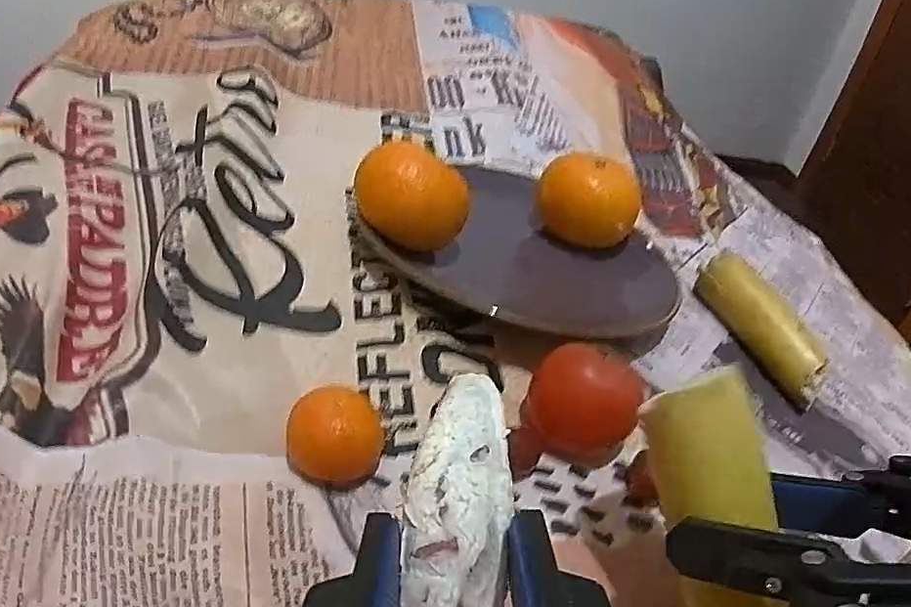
Input: I'm about to grab the small orange at 585,198. How wide is it?
Output: Roughly 6.6 cm.
Input: nearer the camera? the dark round plate or the red tomato at 585,393
Output: The red tomato.
Input: Along the viewing direction, how far away is the small orange at 585,198?
Output: Roughly 34.8 cm.
